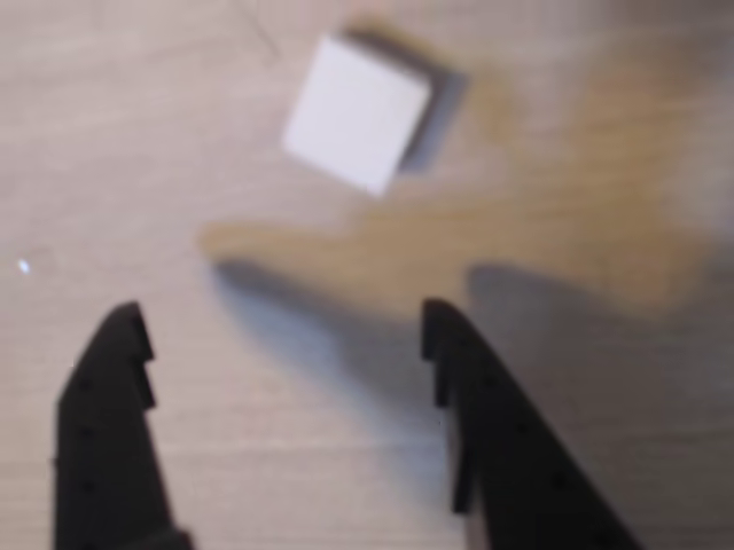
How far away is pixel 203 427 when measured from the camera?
11.8 centimetres

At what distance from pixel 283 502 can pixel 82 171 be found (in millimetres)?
109

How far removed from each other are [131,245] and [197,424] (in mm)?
55

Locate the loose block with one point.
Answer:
(357,111)

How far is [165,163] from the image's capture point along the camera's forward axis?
0.09m

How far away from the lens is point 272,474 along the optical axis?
0.402 ft

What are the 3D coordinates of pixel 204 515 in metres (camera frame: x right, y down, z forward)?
(-0.052, 0.076, 0.129)

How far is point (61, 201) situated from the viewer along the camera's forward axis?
9.6 cm

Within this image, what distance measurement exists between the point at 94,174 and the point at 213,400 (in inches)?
2.61

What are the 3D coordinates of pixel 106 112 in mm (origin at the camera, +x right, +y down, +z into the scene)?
(-58, -38, 89)

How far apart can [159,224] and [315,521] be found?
10.2 cm

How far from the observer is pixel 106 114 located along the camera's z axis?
0.09 metres

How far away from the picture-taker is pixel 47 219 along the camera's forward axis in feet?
0.32

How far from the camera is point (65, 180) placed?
94 millimetres

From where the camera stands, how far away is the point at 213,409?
116 millimetres
